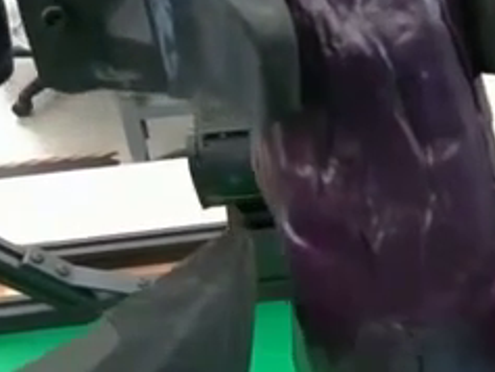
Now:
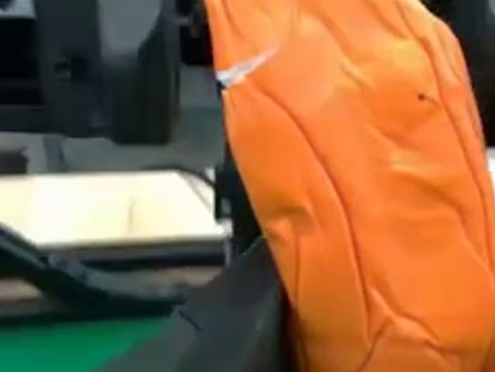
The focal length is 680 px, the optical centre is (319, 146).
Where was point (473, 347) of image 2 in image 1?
moved
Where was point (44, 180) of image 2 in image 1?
[55, 176]
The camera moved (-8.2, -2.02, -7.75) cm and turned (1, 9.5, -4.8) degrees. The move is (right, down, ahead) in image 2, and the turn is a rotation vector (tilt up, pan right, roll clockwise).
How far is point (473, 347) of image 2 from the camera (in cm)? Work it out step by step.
Match in image 1: it moved, so can't triangulate
Estimated depth ≈ 8.5 cm
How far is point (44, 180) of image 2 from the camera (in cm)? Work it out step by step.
Match in image 1: (55, 176)
Lens distortion: small
Corrected for the turn = (55, 176) rotated by (-1, -9.5, 4.8) degrees = (-87, 162)
Disparity in x = -87 − 44 = -131 px
Pixels from centre = -87 − 319 = -406 px
Depth = (focal length × move right − pixels from centre × move ahead) ÷ disparity = (680 × (-8.2) − (-406) × (-7.75)) ÷ (-131) = (-5576 − 3146.5) ÷ (-131) = -8722.5 ÷ (-131) = 66.6 cm
